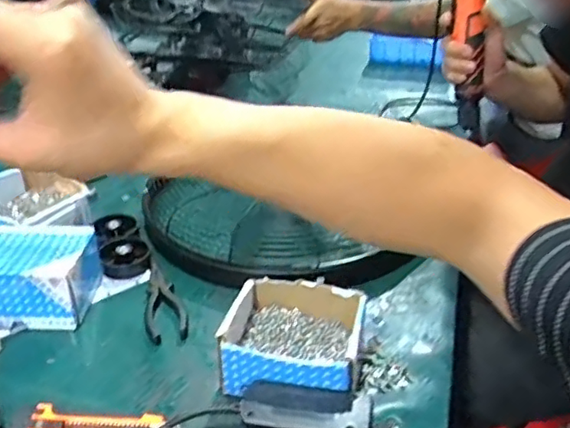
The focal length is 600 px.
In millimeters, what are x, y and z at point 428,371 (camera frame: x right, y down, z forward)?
(148, 162, 614)

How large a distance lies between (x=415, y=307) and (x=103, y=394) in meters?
0.357

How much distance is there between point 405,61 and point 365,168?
3.739 feet

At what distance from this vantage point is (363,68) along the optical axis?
1.463 meters

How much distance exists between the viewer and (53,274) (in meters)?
0.661

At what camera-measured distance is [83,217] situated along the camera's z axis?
2.687 feet

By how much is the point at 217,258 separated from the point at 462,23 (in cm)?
47.0

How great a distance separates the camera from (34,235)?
0.713 m

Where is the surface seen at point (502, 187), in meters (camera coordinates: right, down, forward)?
(0.134, -0.016, 0.367)

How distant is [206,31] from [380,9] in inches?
14.90

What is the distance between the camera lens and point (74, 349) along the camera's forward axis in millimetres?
646

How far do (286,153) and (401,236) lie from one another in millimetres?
98

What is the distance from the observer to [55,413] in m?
0.565

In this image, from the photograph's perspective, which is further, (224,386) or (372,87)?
(372,87)

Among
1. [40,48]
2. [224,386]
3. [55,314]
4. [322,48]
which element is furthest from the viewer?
[322,48]

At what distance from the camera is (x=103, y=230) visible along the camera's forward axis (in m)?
0.828

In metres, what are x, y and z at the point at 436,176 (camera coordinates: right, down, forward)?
(0.095, -0.024, 0.374)

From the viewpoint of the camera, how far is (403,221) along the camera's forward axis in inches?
15.45

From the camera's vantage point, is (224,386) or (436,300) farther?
(436,300)

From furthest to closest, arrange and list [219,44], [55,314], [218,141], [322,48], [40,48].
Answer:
[322,48]
[219,44]
[55,314]
[218,141]
[40,48]

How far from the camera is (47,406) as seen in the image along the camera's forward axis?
56.9 cm

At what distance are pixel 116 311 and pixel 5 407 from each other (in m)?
0.152
